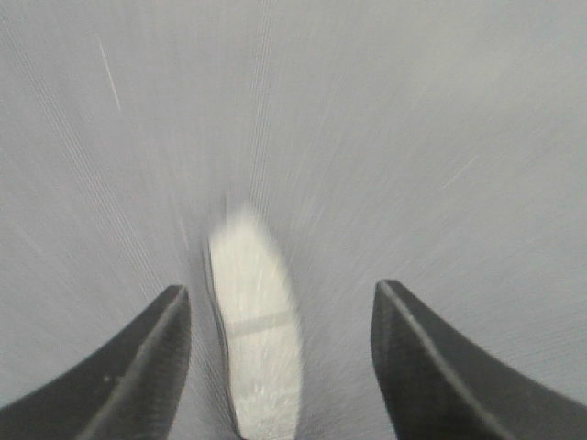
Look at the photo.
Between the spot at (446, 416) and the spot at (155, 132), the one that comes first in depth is the spot at (446, 416).
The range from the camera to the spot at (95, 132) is 242 millimeters.
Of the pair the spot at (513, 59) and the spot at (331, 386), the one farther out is the spot at (513, 59).
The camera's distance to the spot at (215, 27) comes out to 266 millimeters.
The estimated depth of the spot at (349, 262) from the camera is 251 millimeters.
